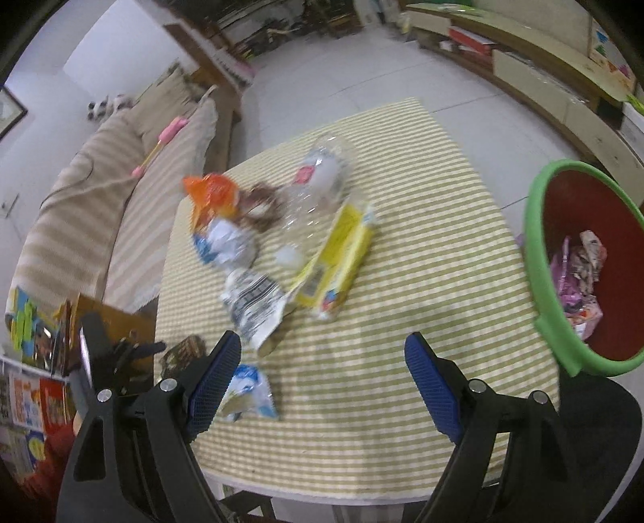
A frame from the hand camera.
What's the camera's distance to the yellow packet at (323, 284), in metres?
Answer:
Looks like 0.252 m.
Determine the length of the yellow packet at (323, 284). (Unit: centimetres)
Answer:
Probably 12.1 cm.
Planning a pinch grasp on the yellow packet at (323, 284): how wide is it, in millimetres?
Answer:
Close to 43 mm.
